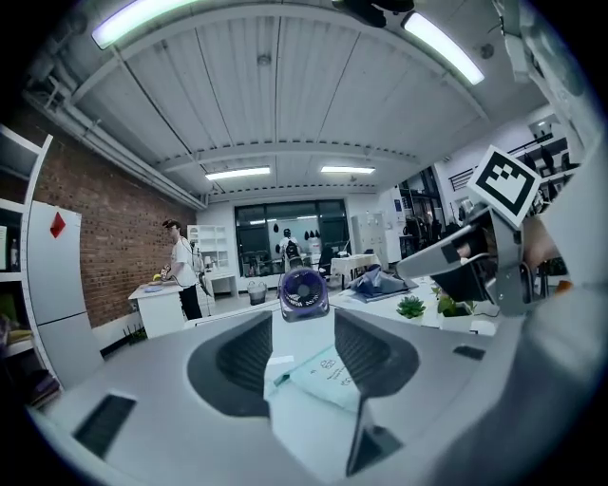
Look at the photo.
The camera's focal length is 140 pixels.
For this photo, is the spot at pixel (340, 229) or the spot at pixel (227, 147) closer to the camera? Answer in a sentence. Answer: Of the spot at pixel (227, 147) and the spot at pixel (340, 229), the one nearer the lens is the spot at pixel (227, 147).
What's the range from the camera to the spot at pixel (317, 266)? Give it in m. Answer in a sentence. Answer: The estimated depth of the spot at pixel (317, 266) from the camera is 3.5 meters.
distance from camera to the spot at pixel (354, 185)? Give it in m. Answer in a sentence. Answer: The spot at pixel (354, 185) appears at a camera distance of 4.4 meters.
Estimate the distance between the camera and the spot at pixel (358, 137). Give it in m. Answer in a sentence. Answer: The range from the camera to the spot at pixel (358, 137) is 2.1 meters.
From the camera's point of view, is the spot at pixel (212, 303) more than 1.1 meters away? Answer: yes
